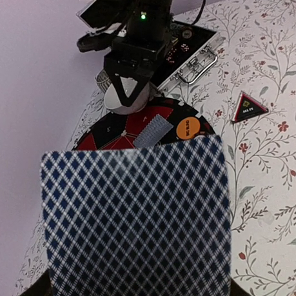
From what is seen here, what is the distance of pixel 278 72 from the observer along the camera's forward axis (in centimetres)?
34.2

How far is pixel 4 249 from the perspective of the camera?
48.1 cm

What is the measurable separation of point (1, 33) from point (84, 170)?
0.65m

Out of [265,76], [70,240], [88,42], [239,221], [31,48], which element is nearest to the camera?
[70,240]

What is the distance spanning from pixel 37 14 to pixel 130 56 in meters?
0.51

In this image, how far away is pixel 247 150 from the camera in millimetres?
321

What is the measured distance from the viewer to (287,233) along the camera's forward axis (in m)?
0.23

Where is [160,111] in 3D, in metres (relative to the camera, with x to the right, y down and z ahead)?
(0.027, -0.079, 0.475)

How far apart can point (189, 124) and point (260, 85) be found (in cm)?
15.5

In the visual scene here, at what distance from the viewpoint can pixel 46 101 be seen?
59.5cm

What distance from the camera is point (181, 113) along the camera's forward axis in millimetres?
436

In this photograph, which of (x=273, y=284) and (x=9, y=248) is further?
(x=9, y=248)

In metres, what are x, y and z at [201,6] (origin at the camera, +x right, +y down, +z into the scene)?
(0.186, -0.473, 0.619)

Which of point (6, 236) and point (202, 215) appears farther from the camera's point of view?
point (6, 236)

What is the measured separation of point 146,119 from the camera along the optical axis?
490 mm

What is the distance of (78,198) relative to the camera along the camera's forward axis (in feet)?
0.20
